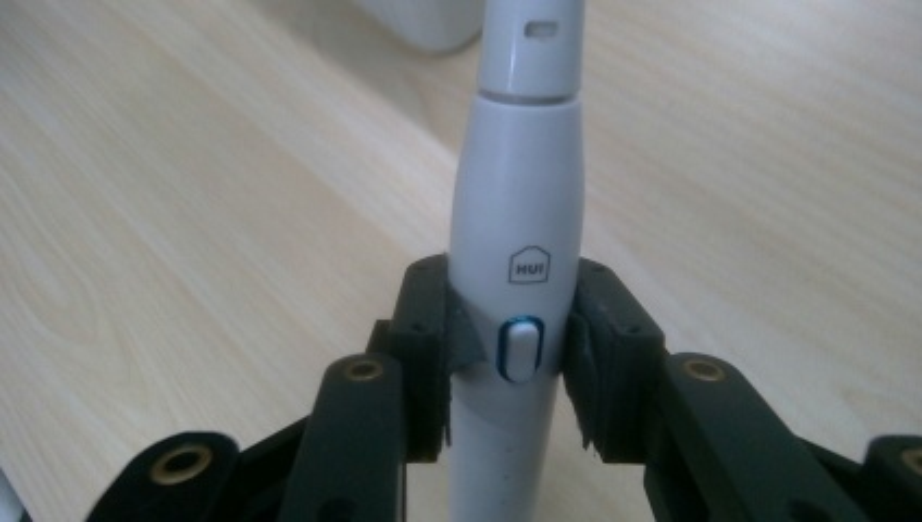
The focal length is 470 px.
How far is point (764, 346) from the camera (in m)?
0.181
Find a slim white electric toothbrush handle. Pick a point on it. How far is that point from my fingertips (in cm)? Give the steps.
Where the fingertips would meet: pixel (497, 288), depth ≈ 11.2 cm
Slim white electric toothbrush handle: pixel (516, 216), depth ≈ 7.8 cm
Ahead = object depth − fingertip depth = 7.8 − 11.2 = -3.4 cm
Right of the fingertips ≈ 0.0 cm
Down from the fingertips ≈ -1.4 cm
Total distance = √(ahead² + right² + down²) = √((-3.4)² + 0.0² + (-1.4)²) = 3.7 cm
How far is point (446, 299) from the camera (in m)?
0.087
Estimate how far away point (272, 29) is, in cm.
26.7
